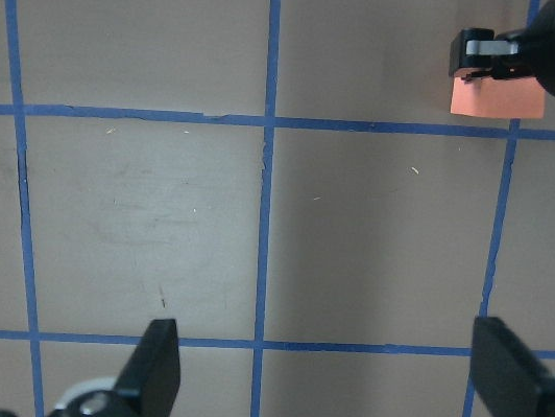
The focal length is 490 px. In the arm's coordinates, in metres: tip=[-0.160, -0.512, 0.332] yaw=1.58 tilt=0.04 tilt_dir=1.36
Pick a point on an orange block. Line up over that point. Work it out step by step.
Orange block: pixel (490, 98)
Where the gripper would land: (295, 174)
Gap right in the image ≈ 0.168 m
Gap up in the image ≈ 0.069 m
Image right, in the arm's axes = (cos(yaw), sin(yaw)) = (cos(1.58), sin(1.58)) = (-0.009, 1.000)
Image up, in the arm's axes = (-sin(yaw), cos(yaw)) = (-1.000, -0.009)
Move = gap right × image right + gap up × image up = 0.168 × (-0.009, 1.000) + 0.069 × (-1.000, -0.009) = (-0.071, 0.167) m
Target = tip + move = (-0.160, -0.512) + (-0.071, 0.167) = (-0.231, -0.345) m
Distance to move = √((-0.071)² + 0.167²) = 0.181 m
Lined up before the move (within 0.02 m)? 0.181 ≥ 0.02, so no
